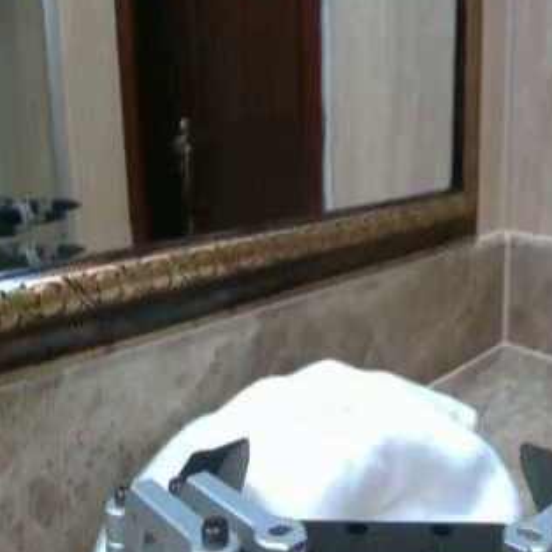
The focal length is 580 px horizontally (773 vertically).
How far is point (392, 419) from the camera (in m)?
0.416
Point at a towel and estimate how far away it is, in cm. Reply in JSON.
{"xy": [347, 442], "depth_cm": 38.1}
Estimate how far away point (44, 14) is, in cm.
174.1
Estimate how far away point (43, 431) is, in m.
0.390
